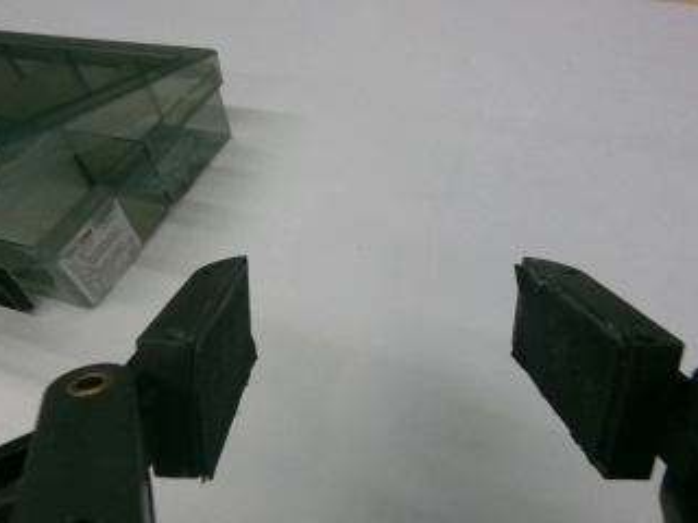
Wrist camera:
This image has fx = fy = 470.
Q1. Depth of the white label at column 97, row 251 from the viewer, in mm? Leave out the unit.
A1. 190

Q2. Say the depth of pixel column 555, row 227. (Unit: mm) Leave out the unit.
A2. 208

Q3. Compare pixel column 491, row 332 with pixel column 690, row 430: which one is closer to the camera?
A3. pixel column 690, row 430

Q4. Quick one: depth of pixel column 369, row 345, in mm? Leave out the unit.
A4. 180

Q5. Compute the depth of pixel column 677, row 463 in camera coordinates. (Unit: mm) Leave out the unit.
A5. 66

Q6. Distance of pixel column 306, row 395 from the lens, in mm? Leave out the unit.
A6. 169

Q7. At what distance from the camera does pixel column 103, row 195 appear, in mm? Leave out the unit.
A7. 186

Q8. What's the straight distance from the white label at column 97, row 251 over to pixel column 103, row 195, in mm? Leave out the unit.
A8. 23

